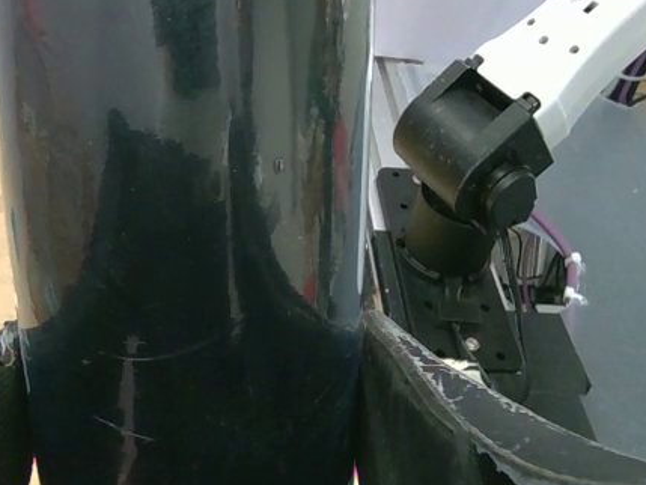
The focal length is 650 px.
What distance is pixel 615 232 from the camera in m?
0.559

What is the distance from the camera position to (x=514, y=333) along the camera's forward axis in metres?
0.455

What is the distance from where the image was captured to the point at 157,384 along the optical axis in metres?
0.097

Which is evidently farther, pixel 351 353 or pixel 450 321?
pixel 450 321

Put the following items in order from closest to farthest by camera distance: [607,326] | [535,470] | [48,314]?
[535,470], [48,314], [607,326]

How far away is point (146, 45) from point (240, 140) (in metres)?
0.017

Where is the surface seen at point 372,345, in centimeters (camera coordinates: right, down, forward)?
(0.9, 1.9, 12.3)

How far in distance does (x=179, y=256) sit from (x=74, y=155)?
0.066ft

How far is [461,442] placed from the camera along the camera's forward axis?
3.46 inches

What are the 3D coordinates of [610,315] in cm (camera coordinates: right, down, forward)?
(20.3, 5.2, 49.1)

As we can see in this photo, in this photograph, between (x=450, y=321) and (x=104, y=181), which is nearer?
(x=104, y=181)

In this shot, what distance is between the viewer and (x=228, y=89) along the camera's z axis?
0.275 feet

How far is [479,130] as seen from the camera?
1.259 ft

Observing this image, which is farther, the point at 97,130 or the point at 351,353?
the point at 351,353

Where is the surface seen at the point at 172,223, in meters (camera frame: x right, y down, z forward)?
(-0.021, -0.003, 0.088)

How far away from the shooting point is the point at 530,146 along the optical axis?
0.388 meters

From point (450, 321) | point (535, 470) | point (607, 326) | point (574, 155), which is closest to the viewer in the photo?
point (535, 470)

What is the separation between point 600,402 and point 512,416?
37.5cm

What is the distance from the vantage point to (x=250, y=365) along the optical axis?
0.324 ft

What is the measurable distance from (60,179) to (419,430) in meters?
0.066

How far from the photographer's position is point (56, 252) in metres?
0.092

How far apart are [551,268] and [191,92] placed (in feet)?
1.529

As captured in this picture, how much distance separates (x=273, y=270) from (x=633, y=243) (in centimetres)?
52.3
